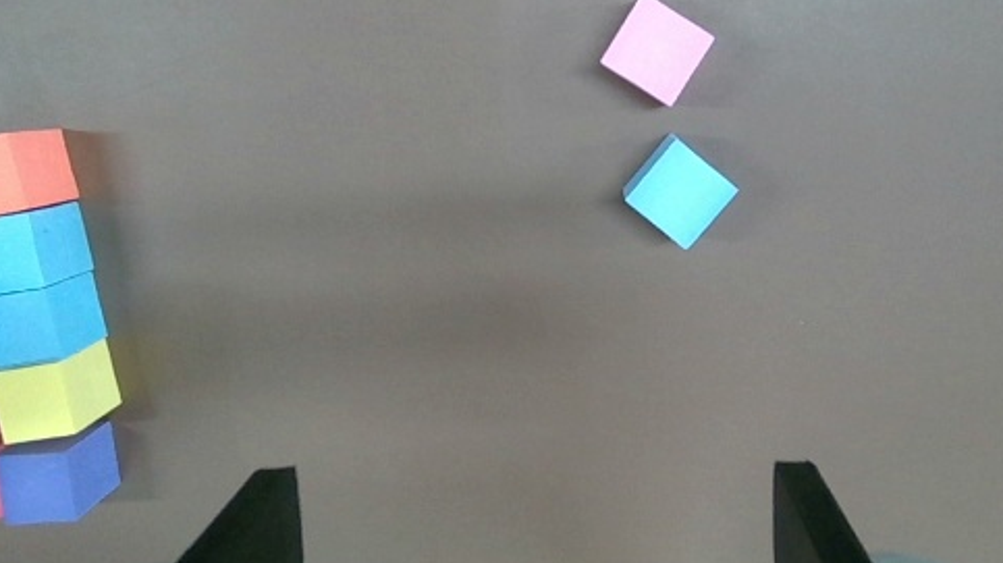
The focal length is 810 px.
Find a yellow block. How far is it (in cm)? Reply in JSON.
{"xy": [52, 399], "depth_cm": 62.8}
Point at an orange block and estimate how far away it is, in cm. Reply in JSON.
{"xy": [1, 173], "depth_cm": 60.5}
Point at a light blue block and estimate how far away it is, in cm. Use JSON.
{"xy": [34, 327], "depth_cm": 61.9}
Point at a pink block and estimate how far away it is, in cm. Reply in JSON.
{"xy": [657, 48], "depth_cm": 58.3}
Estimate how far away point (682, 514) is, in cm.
69.1
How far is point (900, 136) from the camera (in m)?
0.637
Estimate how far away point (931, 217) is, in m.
0.645
